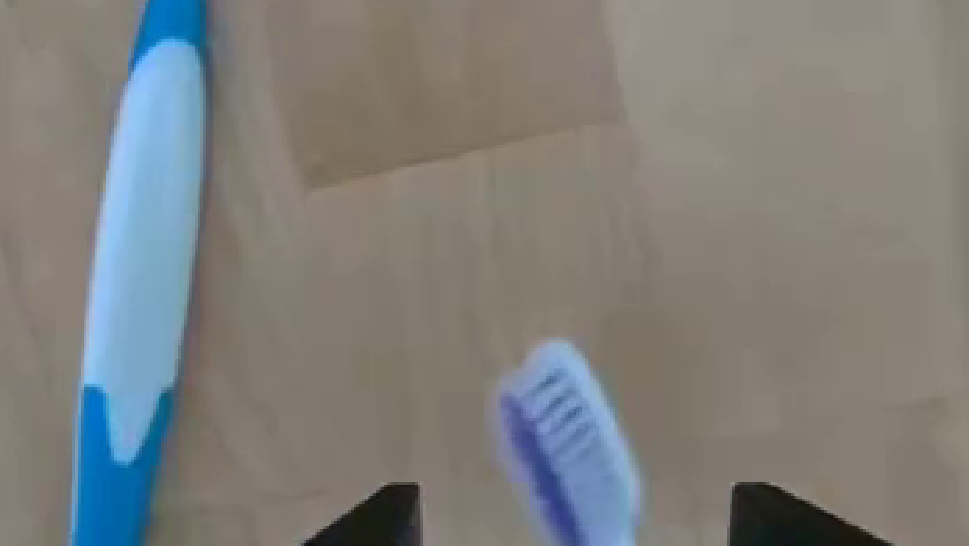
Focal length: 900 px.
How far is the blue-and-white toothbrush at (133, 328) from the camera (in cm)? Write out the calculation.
True size ≈ 1.4 cm
Edge pixels: (85, 322), (184, 336)
Size in the image = √((184 − 85)² + (336 − 322)²) = 100 px
Distance = focal length × true size / size in the image = 900 × 1.4 / 100 = 12.6 cm
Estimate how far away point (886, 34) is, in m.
0.128
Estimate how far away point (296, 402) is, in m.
0.141
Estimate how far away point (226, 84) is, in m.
0.131
